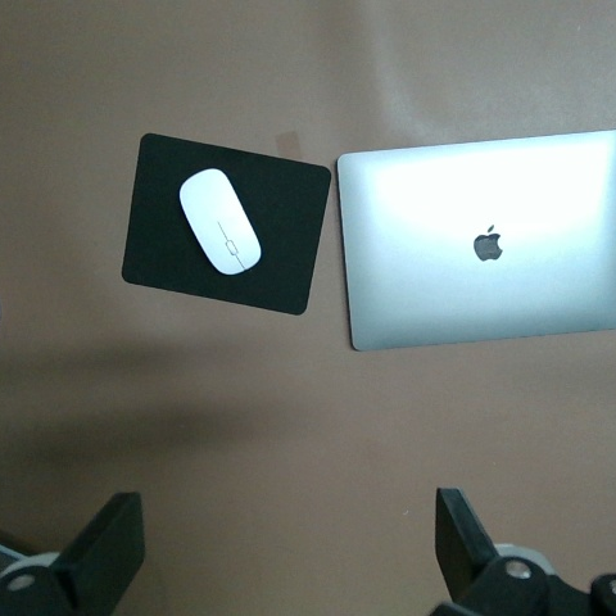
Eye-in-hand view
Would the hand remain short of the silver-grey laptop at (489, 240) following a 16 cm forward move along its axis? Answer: Yes
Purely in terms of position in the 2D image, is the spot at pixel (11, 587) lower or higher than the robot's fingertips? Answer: Lower
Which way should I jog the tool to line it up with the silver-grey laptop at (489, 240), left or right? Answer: right
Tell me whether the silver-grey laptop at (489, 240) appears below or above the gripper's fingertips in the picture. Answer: Above
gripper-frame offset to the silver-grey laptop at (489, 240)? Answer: 18.7 cm to the right / 10.8 cm up / 37.7 cm forward
